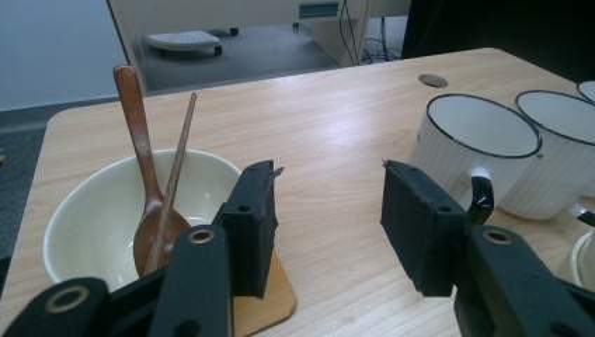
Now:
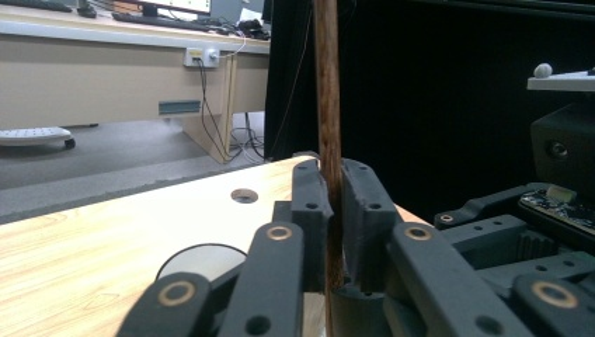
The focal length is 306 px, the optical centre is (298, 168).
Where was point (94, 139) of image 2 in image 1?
[236, 47]
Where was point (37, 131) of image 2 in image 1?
[194, 37]
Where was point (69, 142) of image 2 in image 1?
[217, 49]
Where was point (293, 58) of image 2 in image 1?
out of view
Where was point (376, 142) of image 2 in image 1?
[555, 49]
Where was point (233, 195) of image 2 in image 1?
[420, 80]
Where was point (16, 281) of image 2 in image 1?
[260, 125]
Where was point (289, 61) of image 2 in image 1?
out of view
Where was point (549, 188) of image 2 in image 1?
moved
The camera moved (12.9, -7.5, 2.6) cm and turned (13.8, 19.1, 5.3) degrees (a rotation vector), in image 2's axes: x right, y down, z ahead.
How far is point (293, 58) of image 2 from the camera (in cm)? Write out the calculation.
Match in image 1: out of view, so can't triangulate
Depth ≈ 148.7 cm
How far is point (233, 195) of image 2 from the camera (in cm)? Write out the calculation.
Match in image 1: (420, 80)
Lens distortion: small
Without the rotation = (420, 80) rotated by (-13.8, -19.1, -5.3) degrees = (305, 154)
Disparity in x = 305 - 233 = 72 px
Pixels from centre = 305 - 298 = 7 px
Depth = (focal length * move right - pixels from centre * move ahead) / disparity = (306 * 12.9 - 7 * 2.6) / 72 = (3947.4 - 18.2) / 72 = 3929.2 / 72 = 54.6 cm
